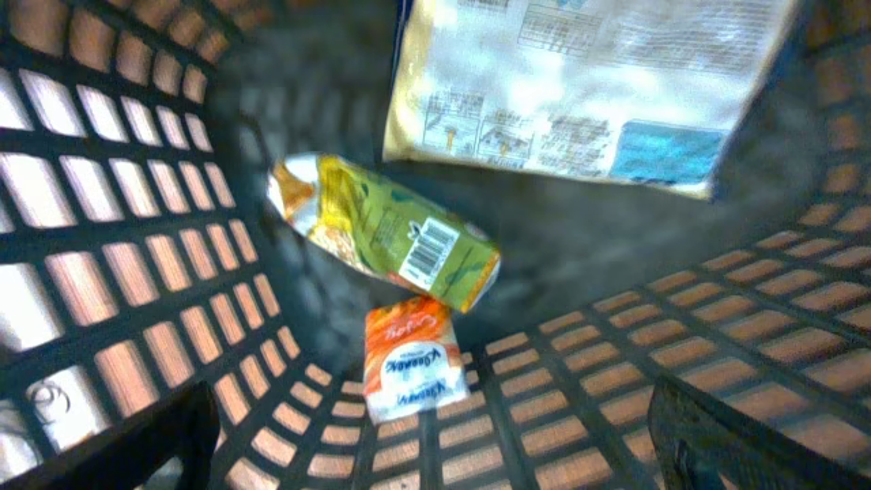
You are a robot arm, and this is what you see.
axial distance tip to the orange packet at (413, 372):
107 millimeters
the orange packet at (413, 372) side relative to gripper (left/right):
left
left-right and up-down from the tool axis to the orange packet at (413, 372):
left 12 millimeters, down 88 millimeters
